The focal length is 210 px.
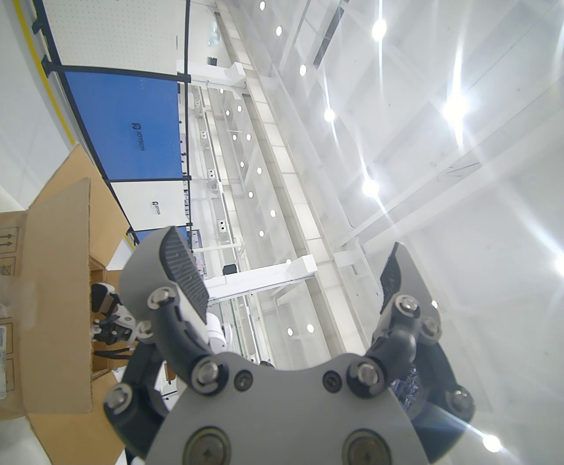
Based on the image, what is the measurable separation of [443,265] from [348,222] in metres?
1.977

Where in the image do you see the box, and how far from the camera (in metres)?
[57, 264], 0.199 metres

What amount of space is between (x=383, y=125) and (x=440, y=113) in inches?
38.00

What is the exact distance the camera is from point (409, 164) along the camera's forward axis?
346.9cm

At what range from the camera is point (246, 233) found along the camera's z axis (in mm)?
7149

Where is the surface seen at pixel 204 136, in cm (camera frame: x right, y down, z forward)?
(-278.2, -344.0, 753.6)

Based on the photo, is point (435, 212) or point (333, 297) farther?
point (333, 297)

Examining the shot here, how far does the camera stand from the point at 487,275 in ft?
8.984

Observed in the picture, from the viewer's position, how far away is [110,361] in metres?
0.427

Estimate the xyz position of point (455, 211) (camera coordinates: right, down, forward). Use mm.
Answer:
(2595, -308, 3002)

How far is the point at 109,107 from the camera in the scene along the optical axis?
1.985 m

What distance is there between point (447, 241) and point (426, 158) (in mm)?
1354

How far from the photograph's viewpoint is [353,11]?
3.852 m

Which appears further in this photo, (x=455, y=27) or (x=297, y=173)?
(x=297, y=173)

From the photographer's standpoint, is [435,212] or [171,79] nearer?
[171,79]

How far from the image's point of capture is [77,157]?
313mm

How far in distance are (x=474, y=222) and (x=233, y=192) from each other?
663.1cm

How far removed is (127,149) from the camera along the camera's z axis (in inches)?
95.09
